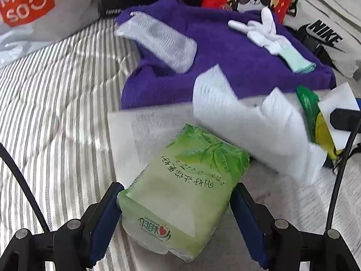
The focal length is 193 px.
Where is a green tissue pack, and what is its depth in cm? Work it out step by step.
Position in the image: (185, 194)
Edges: (142, 170), (222, 215)
Span in the image = √((222 - 142)² + (215 - 170)²) = 92 px
Real span ≈ 4.8 cm
Depth = focal length · real span / span in the image = 193 · 4.8 / 92 = 10.1 cm
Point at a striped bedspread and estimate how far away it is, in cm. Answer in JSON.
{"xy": [33, 119], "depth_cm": 17.6}
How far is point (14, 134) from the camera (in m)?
0.161
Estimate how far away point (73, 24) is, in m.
0.260
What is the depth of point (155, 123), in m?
0.185
